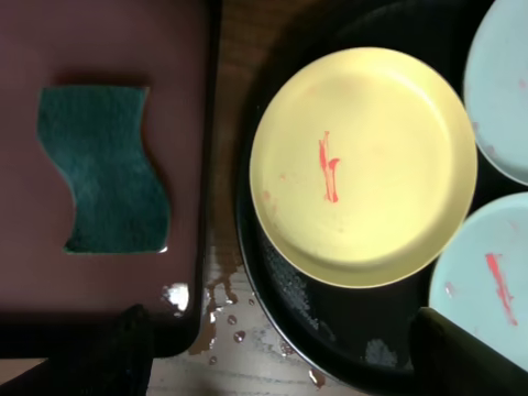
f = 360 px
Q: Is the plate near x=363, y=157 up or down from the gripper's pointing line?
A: Down.
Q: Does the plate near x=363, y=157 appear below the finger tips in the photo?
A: No.
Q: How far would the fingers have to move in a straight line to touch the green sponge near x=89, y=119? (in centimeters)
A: 20.5cm.
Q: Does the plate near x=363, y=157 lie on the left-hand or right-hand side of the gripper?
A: Right.
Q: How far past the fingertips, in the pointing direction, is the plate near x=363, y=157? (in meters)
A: 0.208m.
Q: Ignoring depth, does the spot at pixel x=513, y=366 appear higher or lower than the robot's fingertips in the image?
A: Lower.
